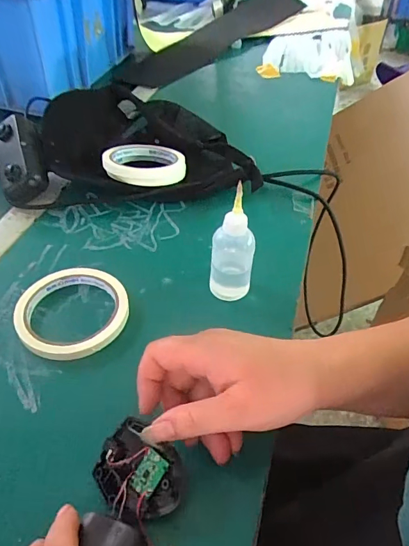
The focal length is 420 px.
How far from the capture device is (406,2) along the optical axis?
2227 mm

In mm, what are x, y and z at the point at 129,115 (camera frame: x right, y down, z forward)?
(-101, -213, 572)

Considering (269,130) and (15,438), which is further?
(269,130)

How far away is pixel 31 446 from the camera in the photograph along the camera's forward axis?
0.297 meters

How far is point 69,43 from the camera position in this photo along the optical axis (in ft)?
2.165

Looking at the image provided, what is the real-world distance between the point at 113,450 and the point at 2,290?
20.4cm

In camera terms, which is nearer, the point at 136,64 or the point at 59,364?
the point at 59,364

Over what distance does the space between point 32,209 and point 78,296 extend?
14.7cm

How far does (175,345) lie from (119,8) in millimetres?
746

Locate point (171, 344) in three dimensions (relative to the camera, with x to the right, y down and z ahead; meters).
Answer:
(-0.022, 0.048, 0.284)

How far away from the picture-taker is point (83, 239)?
1.477 ft

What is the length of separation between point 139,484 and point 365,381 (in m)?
0.159

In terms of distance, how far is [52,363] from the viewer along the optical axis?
0.343 meters

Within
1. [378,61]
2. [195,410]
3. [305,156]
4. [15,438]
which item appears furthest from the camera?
[378,61]

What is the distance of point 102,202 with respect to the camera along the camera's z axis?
489 mm

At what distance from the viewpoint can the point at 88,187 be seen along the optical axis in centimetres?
49.5

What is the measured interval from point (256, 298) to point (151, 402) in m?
0.154

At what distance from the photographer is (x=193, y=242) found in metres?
0.455

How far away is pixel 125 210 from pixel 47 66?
30.2cm

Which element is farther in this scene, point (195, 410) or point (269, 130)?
point (269, 130)

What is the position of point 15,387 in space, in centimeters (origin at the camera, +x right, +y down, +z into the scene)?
(-14.7, 8.9, 32.8)

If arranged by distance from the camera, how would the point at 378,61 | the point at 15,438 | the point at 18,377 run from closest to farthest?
the point at 15,438 < the point at 18,377 < the point at 378,61

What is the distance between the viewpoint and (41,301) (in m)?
0.389
